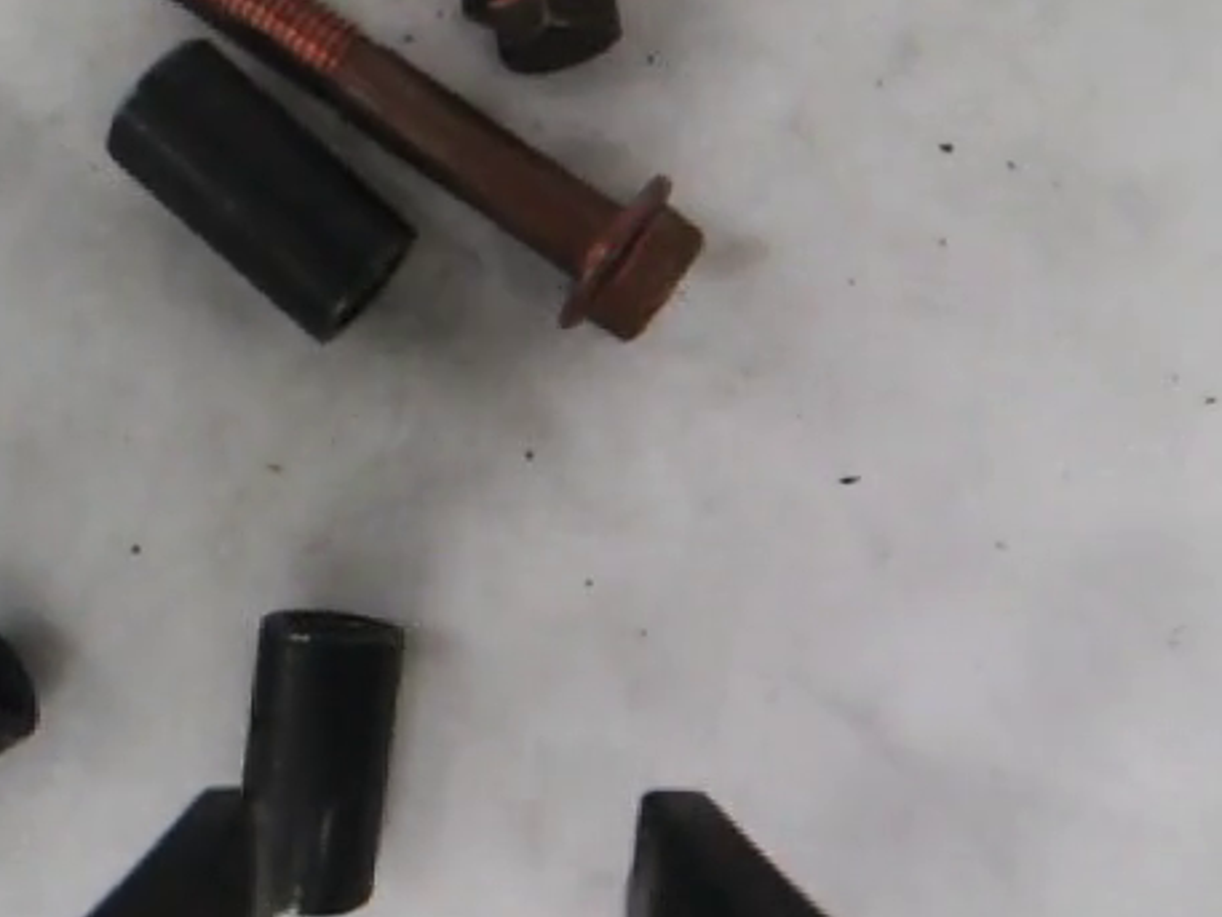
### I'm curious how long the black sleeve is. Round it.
4 cm

